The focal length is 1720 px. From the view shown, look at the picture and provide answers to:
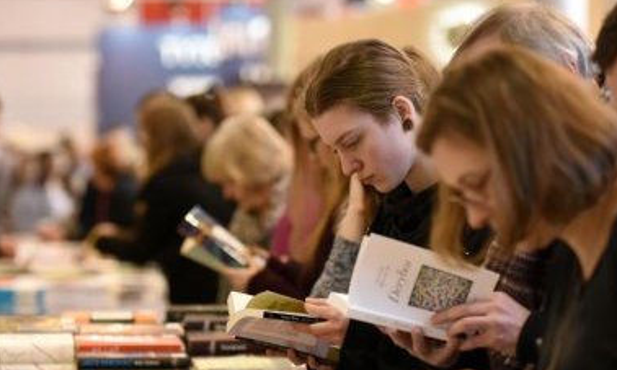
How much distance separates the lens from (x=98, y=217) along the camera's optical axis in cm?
1249

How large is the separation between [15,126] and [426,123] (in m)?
21.5

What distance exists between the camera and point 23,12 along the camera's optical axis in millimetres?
24779

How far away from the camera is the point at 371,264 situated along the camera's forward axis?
3088mm

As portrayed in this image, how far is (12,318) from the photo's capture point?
5279 mm

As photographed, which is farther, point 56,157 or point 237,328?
point 56,157

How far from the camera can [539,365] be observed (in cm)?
259

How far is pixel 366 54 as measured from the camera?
3.64 metres

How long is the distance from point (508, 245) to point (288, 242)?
12.4 feet

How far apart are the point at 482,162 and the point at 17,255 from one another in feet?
29.1

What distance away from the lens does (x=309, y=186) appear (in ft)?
18.2

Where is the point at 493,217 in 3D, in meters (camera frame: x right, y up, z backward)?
(0.25, -0.04, -2.37)

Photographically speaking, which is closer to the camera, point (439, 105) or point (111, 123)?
point (439, 105)

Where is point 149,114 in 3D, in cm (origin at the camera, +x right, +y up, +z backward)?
(-76, 34, -823)

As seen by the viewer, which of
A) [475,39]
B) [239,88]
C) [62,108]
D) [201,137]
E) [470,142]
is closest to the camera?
[470,142]

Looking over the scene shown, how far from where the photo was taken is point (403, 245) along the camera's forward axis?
3078 mm

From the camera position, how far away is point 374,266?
3090 mm

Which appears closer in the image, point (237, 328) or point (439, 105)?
point (439, 105)

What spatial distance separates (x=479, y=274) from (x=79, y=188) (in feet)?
55.7

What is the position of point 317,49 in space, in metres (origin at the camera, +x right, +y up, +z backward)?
(0.06, 0.90, -11.49)

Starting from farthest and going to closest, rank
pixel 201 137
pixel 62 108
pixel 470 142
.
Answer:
pixel 62 108
pixel 201 137
pixel 470 142

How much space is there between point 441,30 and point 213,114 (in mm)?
1550

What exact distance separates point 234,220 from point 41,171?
9922mm
